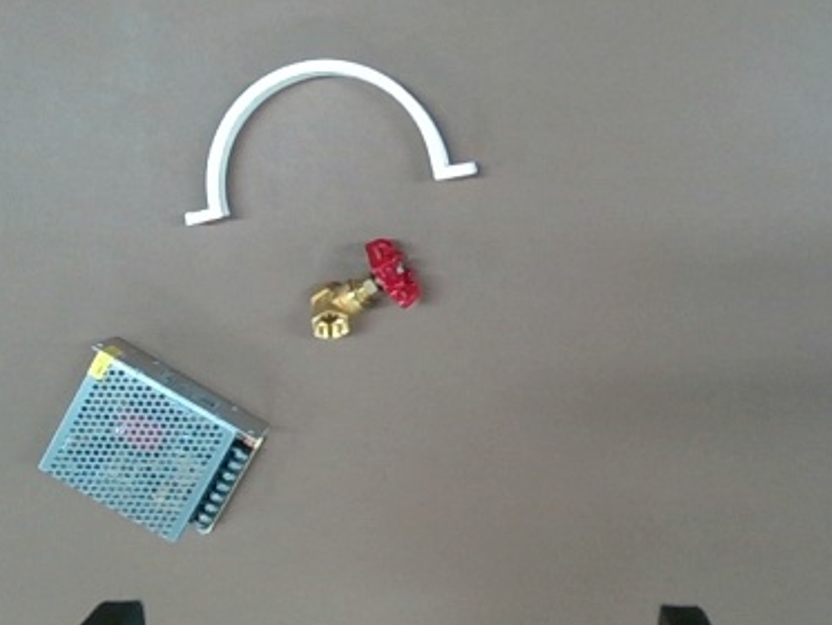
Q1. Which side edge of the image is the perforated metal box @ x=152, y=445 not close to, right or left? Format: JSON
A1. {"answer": "right"}

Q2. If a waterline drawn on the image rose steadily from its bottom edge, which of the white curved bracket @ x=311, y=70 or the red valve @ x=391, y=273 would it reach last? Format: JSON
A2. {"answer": "the white curved bracket"}

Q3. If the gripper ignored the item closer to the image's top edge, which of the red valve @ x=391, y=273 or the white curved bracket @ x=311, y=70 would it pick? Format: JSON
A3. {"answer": "the red valve"}

